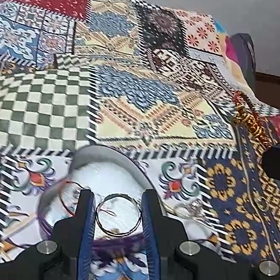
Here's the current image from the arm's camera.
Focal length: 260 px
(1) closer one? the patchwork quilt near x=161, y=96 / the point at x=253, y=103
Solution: the patchwork quilt near x=161, y=96
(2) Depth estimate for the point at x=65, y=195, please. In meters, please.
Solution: 0.200m
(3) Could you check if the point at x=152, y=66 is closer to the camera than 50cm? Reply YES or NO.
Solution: NO
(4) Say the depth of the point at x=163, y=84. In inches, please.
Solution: 14.9in
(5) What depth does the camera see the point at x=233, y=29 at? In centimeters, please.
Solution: 157.6cm
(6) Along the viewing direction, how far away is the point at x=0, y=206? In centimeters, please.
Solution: 20.0cm
